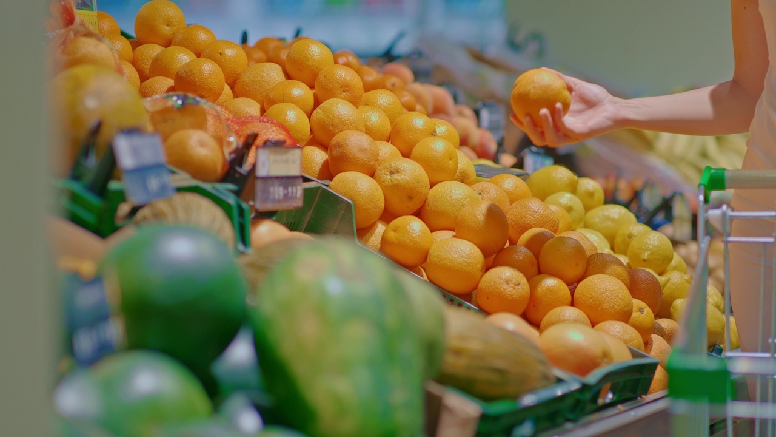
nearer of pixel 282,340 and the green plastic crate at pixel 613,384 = pixel 282,340
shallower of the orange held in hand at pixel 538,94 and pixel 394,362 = pixel 394,362
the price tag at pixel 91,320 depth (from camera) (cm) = 80.3
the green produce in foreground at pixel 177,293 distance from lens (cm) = 82.2
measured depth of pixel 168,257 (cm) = 82.5
